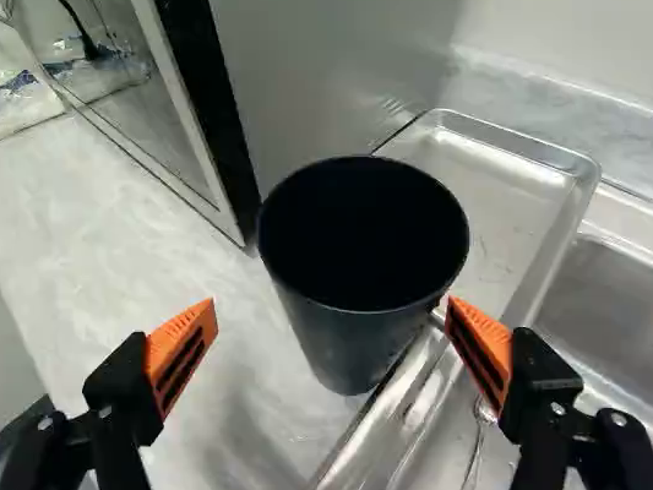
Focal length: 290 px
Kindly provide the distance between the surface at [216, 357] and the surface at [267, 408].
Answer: Around 6.3 centimeters.
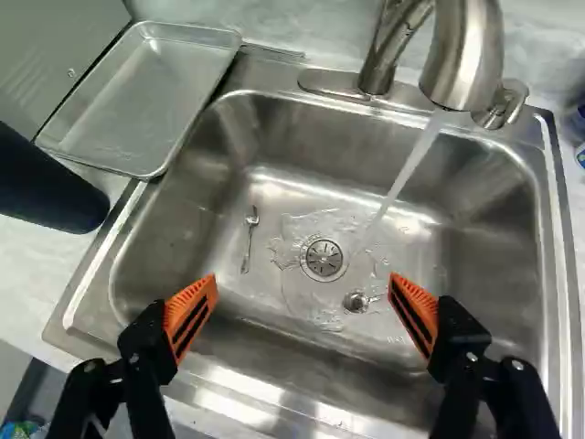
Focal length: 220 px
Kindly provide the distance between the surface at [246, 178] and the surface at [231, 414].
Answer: Around 44.0 centimeters.
